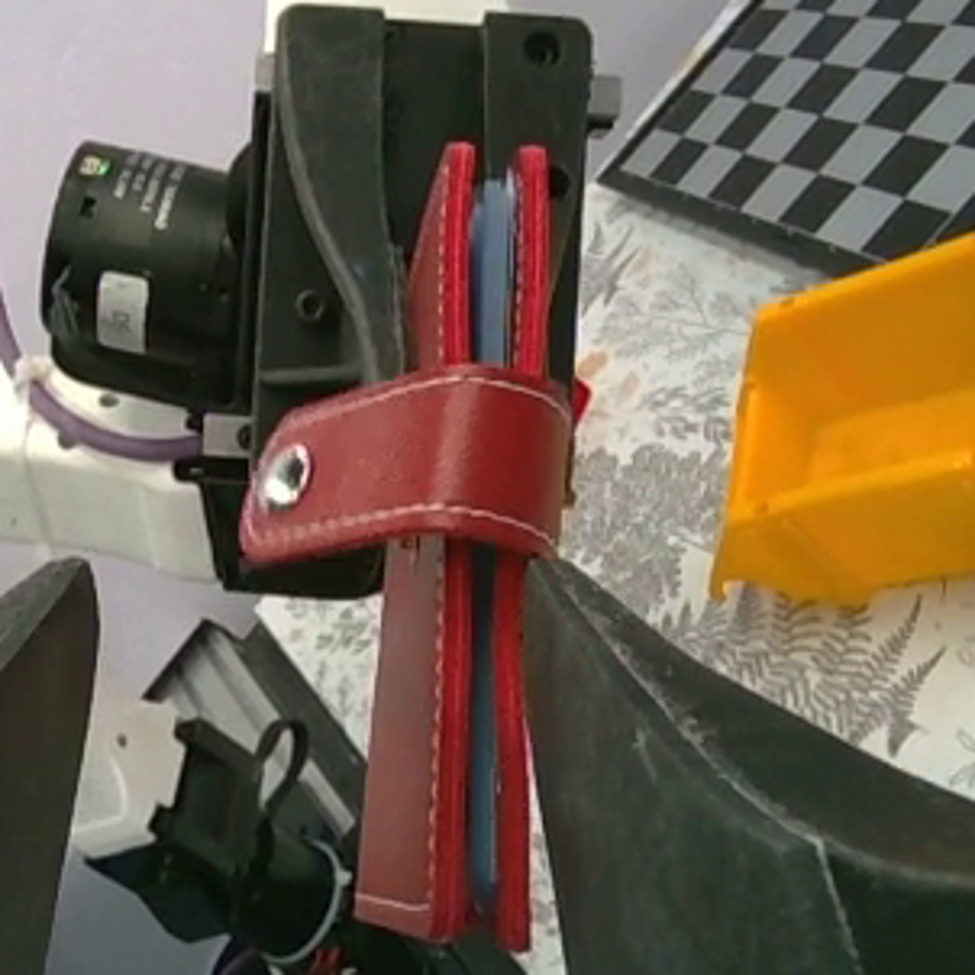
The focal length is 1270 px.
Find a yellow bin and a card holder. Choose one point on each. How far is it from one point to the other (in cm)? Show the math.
Yellow bin: pixel (931, 424), depth ≈ 56.6 cm
Card holder: pixel (463, 602), depth ≈ 15.1 cm
Gap in the image plane ≈ 25.9 cm
Depth gap = 56.6 - 15.1 = 41.5 cm
Total distance = sqrt(gap in the image plane^2 + depth gap^2) = sqrt(25.9^2 + 41.5^2) = 48.9 cm
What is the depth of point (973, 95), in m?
0.65
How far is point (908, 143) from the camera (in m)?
0.67
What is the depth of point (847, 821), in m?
0.07
